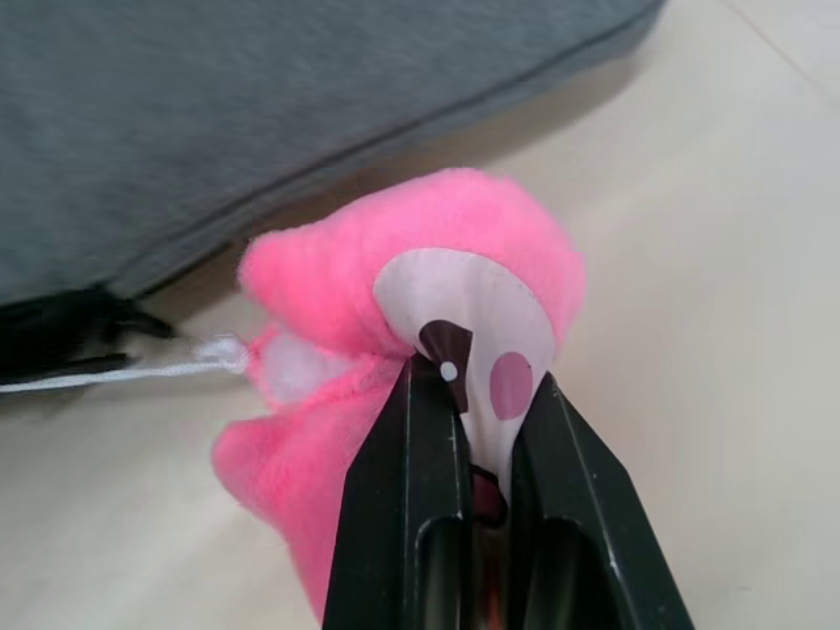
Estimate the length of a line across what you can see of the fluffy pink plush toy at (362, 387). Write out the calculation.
Real span ≈ 8.0 cm
Edge pixels: (216, 469), (582, 265)
Span in pixels = √((582 - 216)² + (469 - 265)²) = 419 px
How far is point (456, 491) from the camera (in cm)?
6.0
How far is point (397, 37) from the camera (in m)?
0.125
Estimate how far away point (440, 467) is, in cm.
6.2
